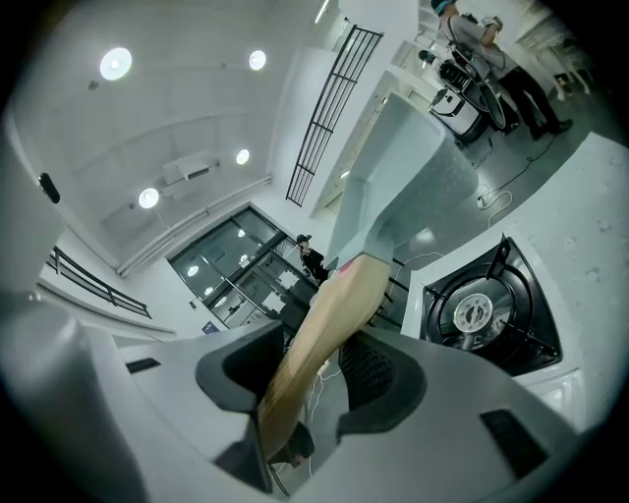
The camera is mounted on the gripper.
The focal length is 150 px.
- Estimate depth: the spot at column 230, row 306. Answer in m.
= 3.719
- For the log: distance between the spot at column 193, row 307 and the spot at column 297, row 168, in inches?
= 217.4
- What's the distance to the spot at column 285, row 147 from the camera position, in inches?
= 188.7
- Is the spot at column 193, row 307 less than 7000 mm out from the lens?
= Yes.
